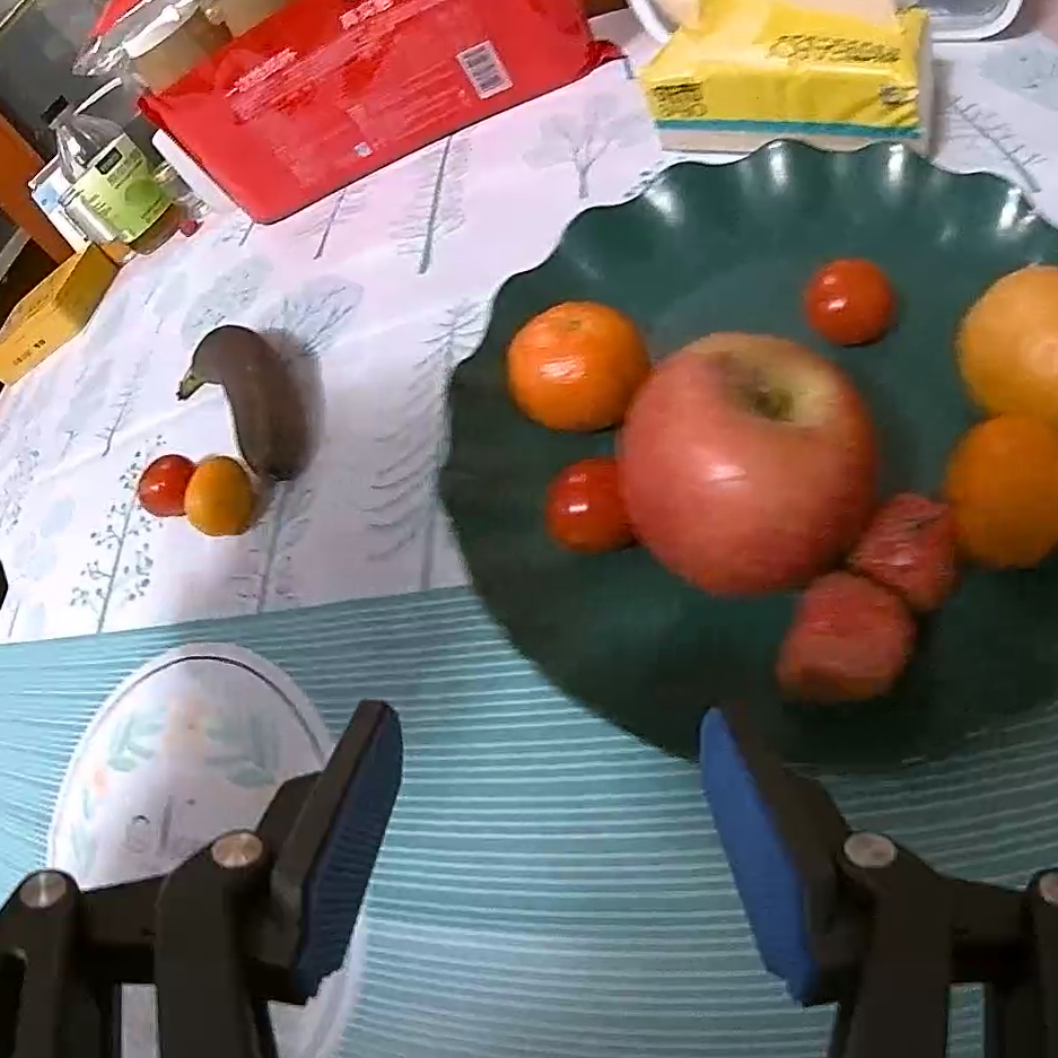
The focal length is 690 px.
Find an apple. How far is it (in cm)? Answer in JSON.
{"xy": [746, 460], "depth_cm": 14.7}
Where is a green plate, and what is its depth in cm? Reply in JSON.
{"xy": [775, 223], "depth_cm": 24.3}
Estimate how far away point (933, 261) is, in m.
0.210
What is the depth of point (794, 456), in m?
0.144
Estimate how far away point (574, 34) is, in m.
0.366
